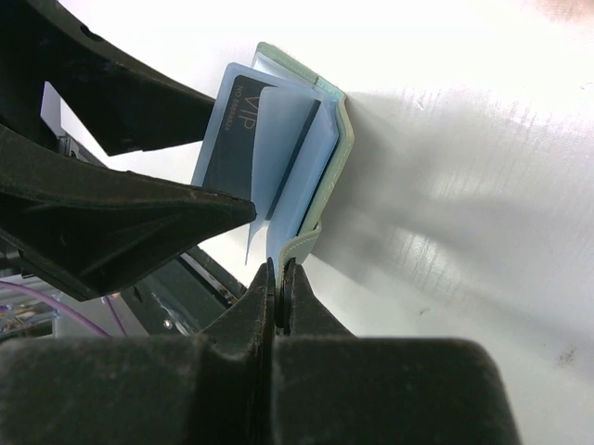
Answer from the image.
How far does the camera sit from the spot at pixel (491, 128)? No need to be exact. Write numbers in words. One hundred fifty-six millimetres
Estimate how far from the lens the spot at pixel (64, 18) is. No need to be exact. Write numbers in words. One hundred fifty-one millimetres
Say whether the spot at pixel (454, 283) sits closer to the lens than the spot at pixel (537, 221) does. No
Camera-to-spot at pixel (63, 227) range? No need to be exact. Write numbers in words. One hundred thirty-six millimetres
